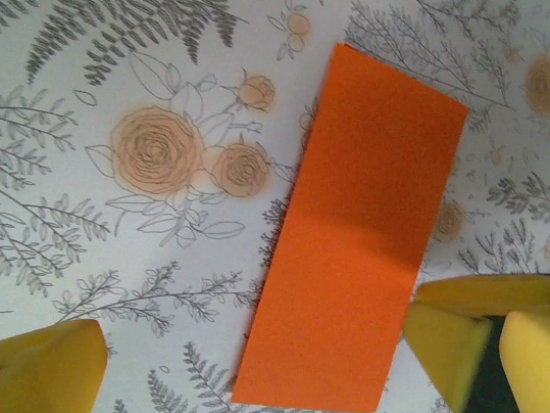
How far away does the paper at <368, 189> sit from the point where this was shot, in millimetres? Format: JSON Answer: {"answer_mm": 231}
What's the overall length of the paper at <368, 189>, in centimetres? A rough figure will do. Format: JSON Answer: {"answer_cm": 20}
